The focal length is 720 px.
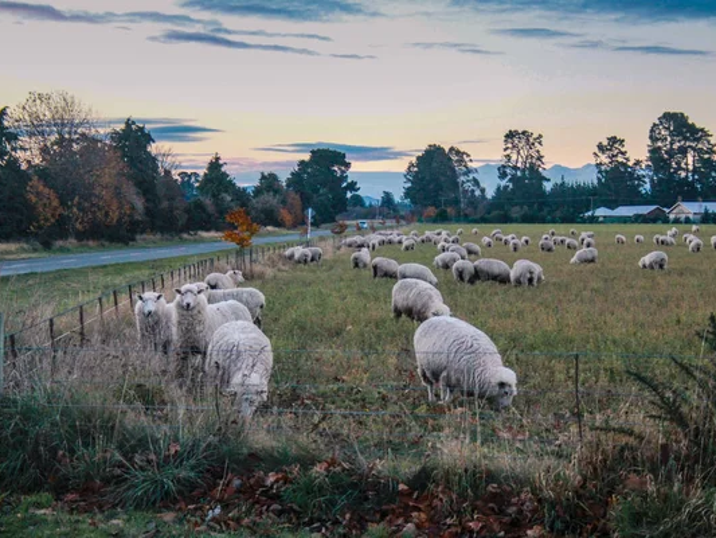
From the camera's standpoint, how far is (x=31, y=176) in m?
51.2

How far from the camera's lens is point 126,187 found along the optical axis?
6128 cm

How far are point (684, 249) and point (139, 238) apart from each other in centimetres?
4305

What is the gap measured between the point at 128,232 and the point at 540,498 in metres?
59.3

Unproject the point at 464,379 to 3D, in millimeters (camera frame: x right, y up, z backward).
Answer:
(1512, -1580, -10310)

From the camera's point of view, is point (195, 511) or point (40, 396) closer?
point (195, 511)

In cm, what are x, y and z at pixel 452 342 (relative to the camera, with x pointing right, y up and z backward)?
(142, -111, -1093)

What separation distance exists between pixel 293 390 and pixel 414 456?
3840 mm

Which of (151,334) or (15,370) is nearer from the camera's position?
(15,370)

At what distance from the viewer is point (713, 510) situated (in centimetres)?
543

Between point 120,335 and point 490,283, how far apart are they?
1796 cm

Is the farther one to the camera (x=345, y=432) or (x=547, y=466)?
(x=345, y=432)

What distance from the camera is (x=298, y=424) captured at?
7.94 m

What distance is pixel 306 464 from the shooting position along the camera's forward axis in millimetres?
6567

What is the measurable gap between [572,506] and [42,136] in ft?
191

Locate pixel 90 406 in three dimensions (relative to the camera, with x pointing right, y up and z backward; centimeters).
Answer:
(-264, -136, -709)

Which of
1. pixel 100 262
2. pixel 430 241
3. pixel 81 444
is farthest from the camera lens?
pixel 430 241

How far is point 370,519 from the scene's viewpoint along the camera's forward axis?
588 cm

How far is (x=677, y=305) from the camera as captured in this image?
20.0m

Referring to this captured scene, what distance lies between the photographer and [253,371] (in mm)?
9695

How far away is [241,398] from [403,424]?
6.87ft

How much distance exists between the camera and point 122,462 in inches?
259

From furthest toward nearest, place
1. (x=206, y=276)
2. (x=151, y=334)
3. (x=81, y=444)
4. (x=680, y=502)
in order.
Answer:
(x=206, y=276) → (x=151, y=334) → (x=81, y=444) → (x=680, y=502)
